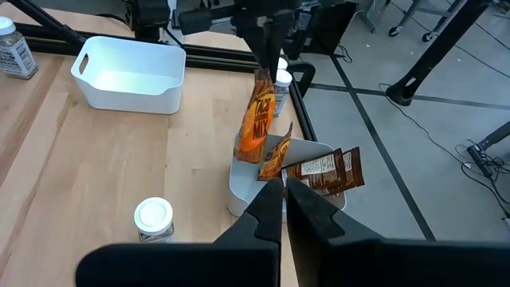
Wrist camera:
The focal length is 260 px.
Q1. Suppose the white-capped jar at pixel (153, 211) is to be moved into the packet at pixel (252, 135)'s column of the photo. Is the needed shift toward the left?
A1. no

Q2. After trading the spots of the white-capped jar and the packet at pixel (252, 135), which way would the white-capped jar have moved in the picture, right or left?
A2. right

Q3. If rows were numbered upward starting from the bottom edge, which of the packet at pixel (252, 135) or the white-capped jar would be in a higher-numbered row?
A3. the packet

